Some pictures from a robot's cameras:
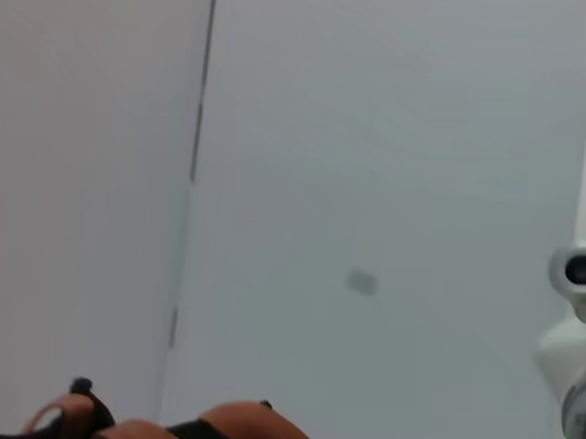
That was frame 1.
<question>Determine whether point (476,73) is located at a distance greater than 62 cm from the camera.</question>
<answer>yes</answer>
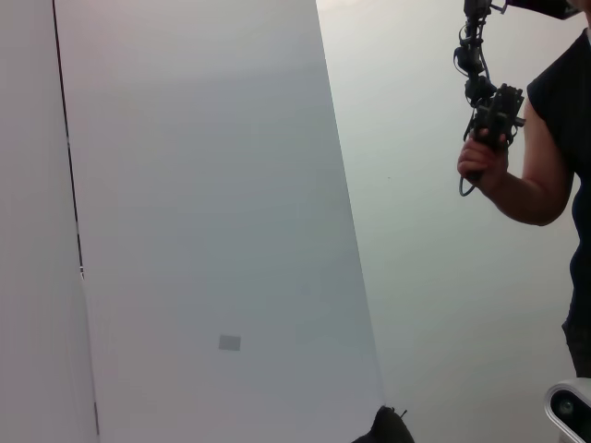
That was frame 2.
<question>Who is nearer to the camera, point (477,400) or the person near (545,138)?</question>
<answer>the person near (545,138)</answer>
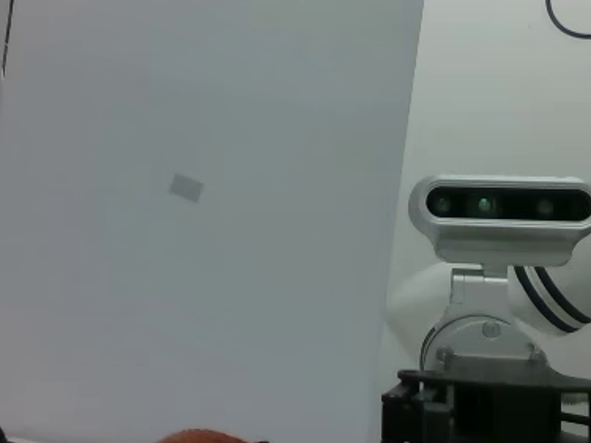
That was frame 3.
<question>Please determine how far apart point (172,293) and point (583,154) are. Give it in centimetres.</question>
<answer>145.2 cm</answer>
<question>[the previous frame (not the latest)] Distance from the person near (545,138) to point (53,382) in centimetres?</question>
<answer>94.9 cm</answer>
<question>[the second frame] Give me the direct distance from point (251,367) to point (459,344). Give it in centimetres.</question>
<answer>142.6 cm</answer>
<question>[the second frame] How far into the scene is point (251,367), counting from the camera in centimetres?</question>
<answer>80.2 cm</answer>
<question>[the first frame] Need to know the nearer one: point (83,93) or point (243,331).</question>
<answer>point (83,93)</answer>
